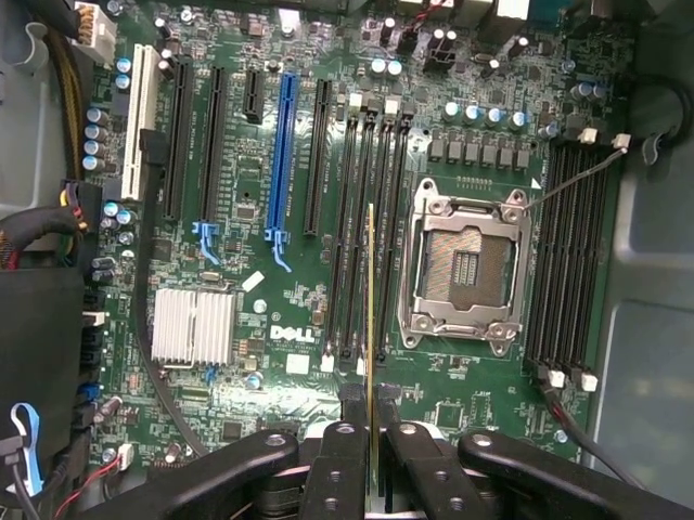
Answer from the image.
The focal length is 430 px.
### From the camera's view, the CPU socket is on which side of the finned silver heatsink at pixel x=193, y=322: left or right?
Right.

### To pass between the finned silver heatsink and the CPU socket without going around either, which side of the CPU socket should the fingers skim past, right or left?
Left.

